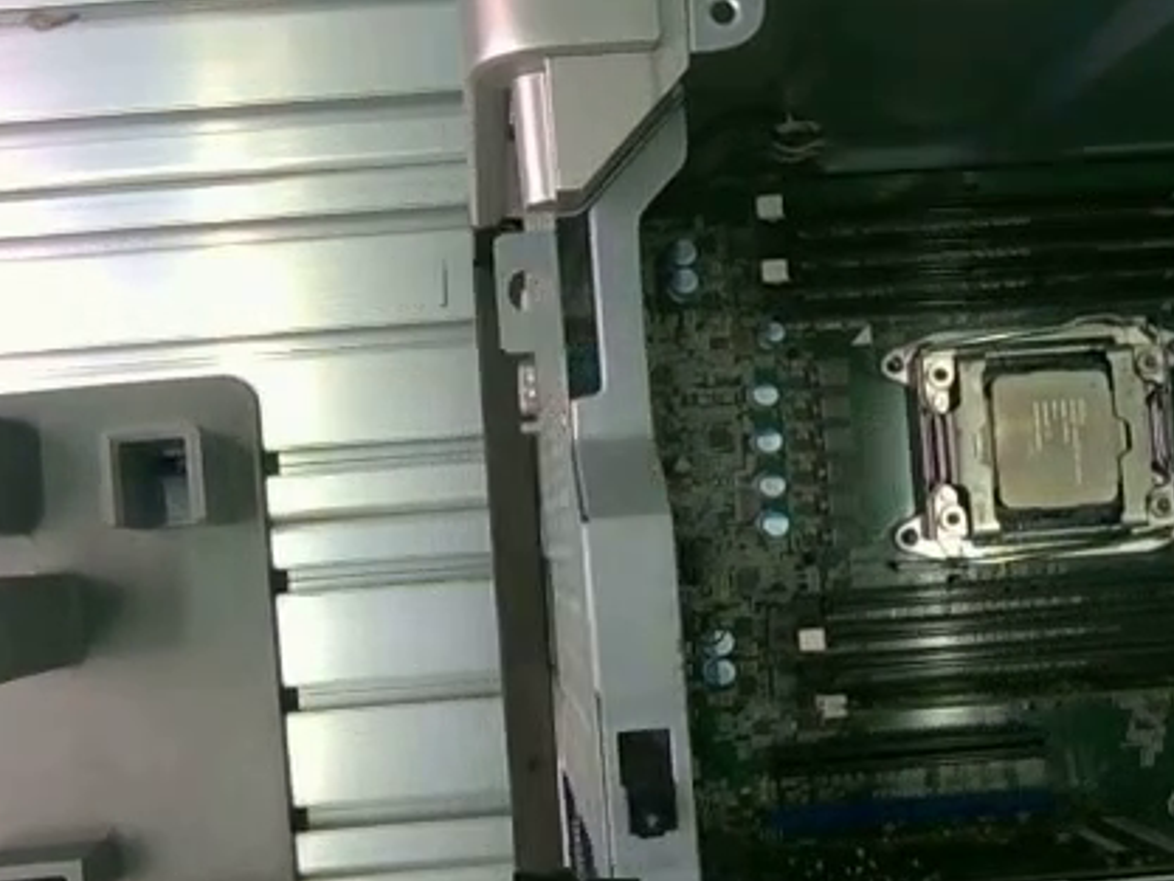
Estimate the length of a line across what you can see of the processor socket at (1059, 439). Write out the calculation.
Physical size ≈ 8.4 cm
Endpoints: (917, 451), (1172, 430)
Size in pixels = sqrt((1172 - 917)^2 + (451 - 430)^2) = 256 px
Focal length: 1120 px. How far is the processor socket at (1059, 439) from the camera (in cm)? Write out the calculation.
Distance from the camera = focal length * physical size / size in pixels = 1120 * 8.4 / 256 = 36.8 cm
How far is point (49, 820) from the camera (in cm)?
36.2
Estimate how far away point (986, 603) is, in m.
0.357
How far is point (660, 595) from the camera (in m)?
0.206
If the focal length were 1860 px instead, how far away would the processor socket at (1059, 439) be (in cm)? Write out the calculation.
Distance from the camera = focal length * physical size / size in pixels = 1860 * 8.4 / 256 = 61.0 cm
